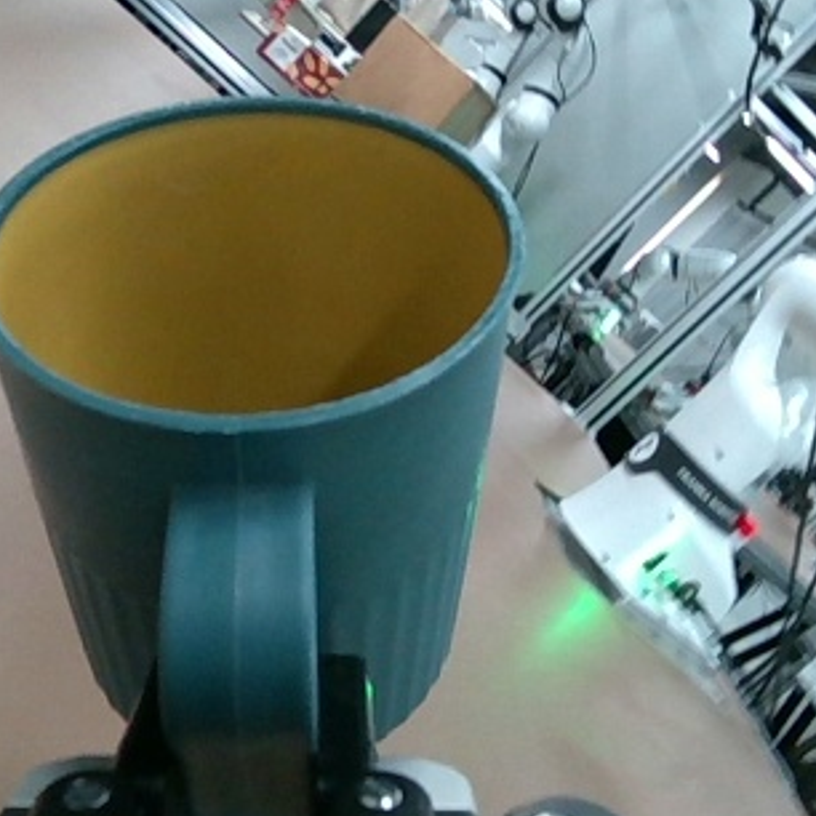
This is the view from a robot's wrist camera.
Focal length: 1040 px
gripper aperture needed for the cup @ (238,297), in centimeters?
6 centimetres.

How long do you think the cup @ (238,297) is, in centimeters?
11 centimetres.

What depth would a depth sensor at the camera report for the cup @ (238,297), in centimeters?
19 centimetres.

